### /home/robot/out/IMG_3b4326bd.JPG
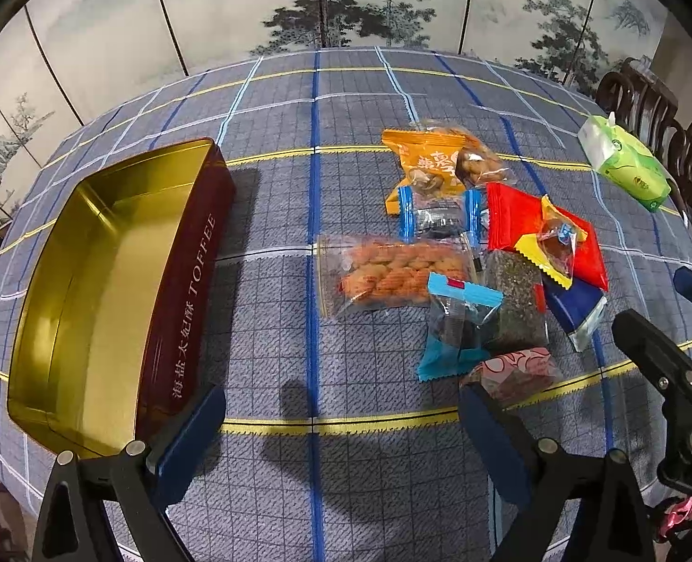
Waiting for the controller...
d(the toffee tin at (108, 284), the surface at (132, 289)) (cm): 3
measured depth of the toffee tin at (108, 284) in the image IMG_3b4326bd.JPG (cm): 19
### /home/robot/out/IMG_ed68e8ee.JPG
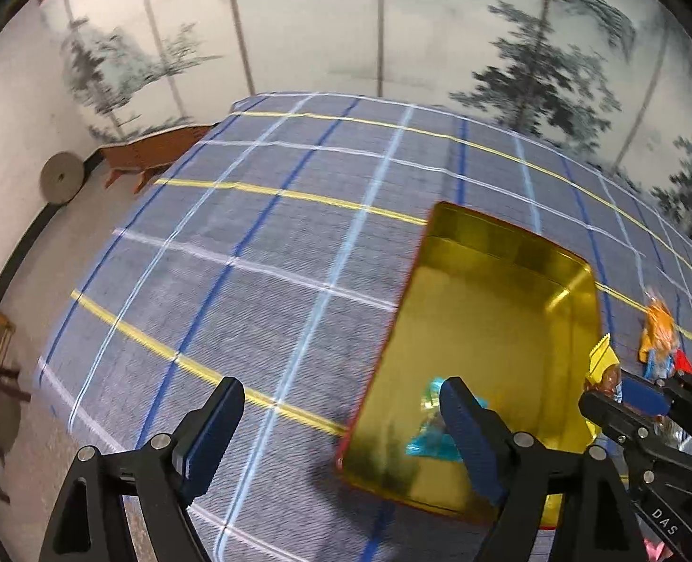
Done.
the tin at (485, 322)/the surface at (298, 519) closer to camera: surface at (298, 519)
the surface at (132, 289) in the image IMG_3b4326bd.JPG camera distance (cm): 18
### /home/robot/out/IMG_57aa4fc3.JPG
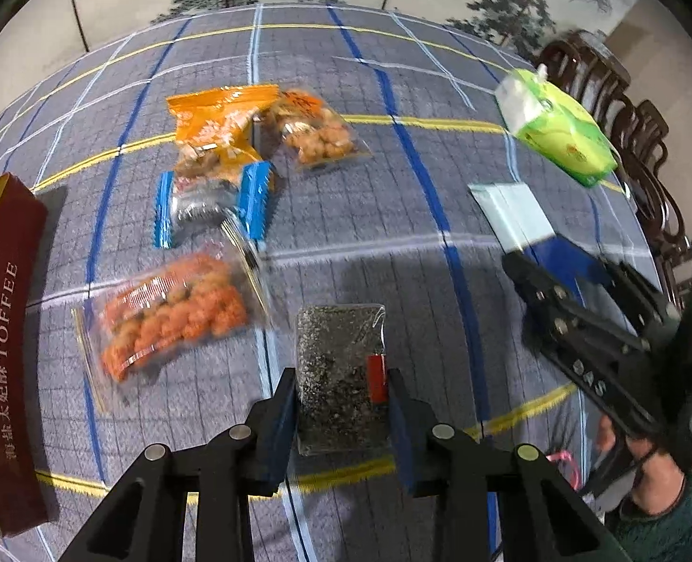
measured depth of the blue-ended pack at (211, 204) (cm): 13
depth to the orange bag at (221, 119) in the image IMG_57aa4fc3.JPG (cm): 13
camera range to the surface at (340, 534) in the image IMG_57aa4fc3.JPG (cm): 10
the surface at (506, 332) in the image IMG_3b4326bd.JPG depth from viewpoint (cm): 14
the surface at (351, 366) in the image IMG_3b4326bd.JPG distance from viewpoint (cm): 15
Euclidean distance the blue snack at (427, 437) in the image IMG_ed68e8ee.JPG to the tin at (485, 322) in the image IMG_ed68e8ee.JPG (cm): 12
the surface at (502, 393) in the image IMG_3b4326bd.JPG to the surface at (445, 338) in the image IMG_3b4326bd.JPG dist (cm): 4
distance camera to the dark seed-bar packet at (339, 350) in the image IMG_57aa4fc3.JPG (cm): 11
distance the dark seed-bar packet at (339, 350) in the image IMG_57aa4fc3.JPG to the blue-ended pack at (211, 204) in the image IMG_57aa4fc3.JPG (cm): 9
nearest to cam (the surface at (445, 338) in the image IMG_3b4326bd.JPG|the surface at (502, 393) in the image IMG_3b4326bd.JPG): surface at (502, 393) in the image IMG_3b4326bd.JPG
